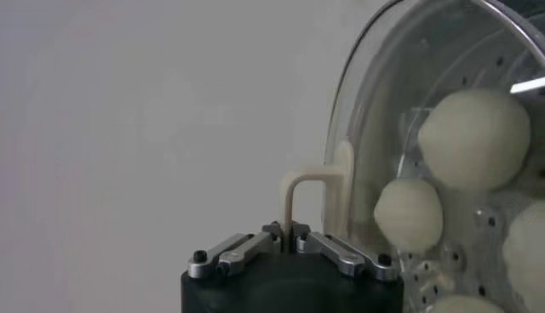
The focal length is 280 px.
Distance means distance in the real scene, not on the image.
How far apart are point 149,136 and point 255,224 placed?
247mm

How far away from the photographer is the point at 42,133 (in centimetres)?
47.6

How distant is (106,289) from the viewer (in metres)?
0.491

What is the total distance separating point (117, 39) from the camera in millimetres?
488

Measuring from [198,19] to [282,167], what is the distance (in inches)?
12.11

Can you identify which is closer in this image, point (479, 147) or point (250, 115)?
point (479, 147)

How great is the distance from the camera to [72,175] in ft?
1.582

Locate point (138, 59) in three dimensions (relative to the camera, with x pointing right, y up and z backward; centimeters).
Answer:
(-23.9, 17.4, -49.1)

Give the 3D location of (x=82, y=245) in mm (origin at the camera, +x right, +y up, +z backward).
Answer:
(-335, -154, -485)

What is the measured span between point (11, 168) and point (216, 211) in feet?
1.166

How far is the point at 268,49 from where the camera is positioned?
1.679 ft

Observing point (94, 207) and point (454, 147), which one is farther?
point (94, 207)

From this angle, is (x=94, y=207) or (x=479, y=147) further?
(x=94, y=207)

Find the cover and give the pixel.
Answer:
(358, 161)

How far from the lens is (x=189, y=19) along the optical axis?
0.500 meters

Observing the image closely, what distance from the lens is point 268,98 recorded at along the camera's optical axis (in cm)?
51.1

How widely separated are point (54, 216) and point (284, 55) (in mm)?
496

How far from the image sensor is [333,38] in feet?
1.713
